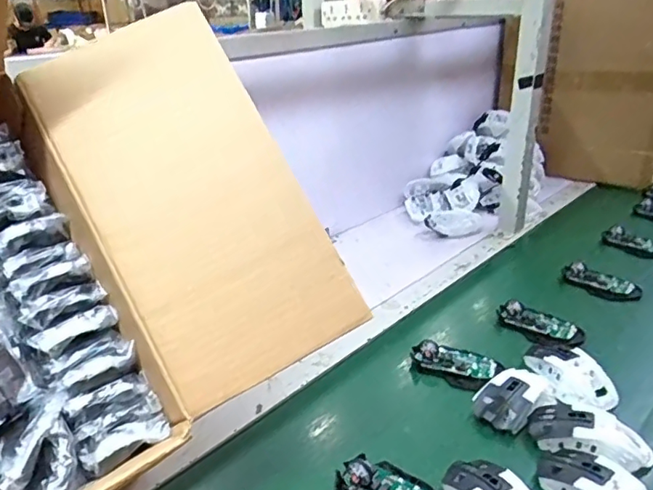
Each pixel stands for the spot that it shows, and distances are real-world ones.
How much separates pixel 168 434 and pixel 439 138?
102.4 centimetres

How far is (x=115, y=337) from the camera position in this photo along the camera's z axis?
46.1 cm

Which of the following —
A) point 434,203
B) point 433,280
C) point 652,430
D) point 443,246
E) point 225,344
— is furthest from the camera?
point 434,203

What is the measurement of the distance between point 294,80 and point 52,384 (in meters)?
0.999

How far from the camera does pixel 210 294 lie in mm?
456

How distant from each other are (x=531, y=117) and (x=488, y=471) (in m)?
0.709

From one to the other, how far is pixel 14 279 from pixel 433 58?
98.4 centimetres

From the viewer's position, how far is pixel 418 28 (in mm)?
1124

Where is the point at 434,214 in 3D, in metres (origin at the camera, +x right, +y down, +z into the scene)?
(0.221, -0.064, 1.112)

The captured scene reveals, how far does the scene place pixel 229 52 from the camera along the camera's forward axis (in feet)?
4.135

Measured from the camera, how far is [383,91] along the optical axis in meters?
1.229

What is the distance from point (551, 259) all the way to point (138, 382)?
101.5 centimetres

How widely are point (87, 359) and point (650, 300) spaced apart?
0.789 m

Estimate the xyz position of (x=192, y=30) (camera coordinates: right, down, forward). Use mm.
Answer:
(-124, -198, 492)

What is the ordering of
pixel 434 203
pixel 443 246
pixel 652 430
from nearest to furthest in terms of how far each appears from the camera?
1. pixel 652 430
2. pixel 443 246
3. pixel 434 203

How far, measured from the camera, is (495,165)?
1131 millimetres

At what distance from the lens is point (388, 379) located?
68.9 cm

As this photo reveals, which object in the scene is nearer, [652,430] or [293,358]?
[293,358]

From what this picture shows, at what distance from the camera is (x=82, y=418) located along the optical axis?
1.397ft

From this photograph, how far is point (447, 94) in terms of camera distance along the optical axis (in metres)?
1.238

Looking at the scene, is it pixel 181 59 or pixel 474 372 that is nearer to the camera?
pixel 181 59

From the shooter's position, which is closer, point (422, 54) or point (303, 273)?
point (303, 273)

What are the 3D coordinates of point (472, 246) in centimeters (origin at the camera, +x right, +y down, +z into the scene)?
(27.3, 0.3, 101.6)
